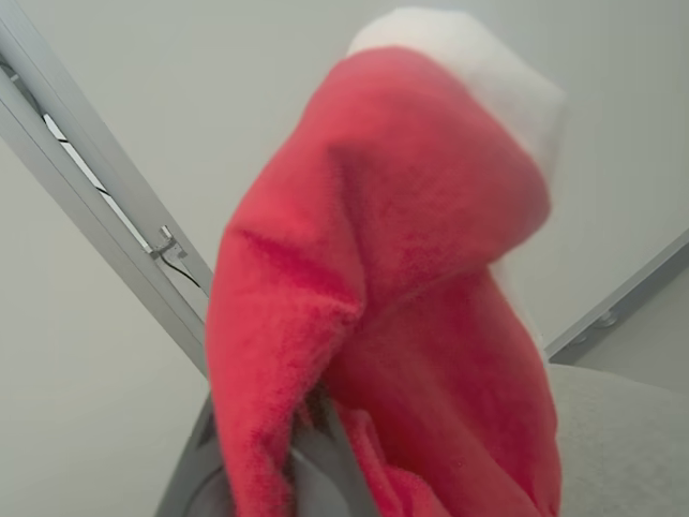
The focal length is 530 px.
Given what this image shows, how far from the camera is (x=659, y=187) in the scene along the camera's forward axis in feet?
2.251

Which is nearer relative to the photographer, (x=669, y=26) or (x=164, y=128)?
(x=164, y=128)

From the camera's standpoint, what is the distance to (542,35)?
579 millimetres

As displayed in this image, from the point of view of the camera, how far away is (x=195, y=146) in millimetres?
468

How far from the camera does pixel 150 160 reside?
0.455 metres

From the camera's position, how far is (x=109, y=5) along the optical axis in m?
0.420

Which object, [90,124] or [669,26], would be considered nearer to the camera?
[90,124]

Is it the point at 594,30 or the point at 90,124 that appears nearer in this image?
the point at 90,124

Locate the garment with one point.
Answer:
(389, 316)

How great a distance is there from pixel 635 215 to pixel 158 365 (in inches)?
22.53

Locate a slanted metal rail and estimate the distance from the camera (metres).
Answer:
(25, 103), 0.405 metres

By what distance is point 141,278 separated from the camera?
0.467 metres

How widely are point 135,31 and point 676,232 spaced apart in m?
0.656

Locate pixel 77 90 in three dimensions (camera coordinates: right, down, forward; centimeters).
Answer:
(-21.7, -13.8, 42.1)

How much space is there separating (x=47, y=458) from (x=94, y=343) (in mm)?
124

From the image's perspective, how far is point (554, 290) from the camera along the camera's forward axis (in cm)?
65.4

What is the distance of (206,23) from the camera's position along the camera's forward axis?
452mm

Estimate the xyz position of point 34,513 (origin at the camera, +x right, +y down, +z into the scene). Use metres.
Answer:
(-0.301, 0.249, 0.457)

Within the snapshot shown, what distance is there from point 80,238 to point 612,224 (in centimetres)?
58.5
